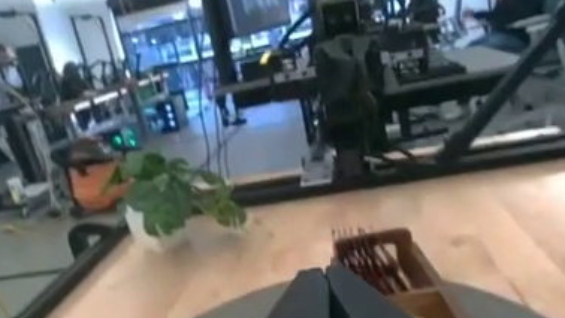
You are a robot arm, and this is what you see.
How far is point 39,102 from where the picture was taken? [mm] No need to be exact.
3890 millimeters
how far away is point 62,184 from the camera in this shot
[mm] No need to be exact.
3729 millimeters
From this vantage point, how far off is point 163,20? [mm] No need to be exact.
4376 millimeters
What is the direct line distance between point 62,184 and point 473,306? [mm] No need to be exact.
3835 millimeters
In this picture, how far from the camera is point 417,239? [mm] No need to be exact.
544 millimeters
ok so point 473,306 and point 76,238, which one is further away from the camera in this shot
point 76,238
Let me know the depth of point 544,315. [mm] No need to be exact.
377 millimeters
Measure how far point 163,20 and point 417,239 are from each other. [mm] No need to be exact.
4229 millimeters
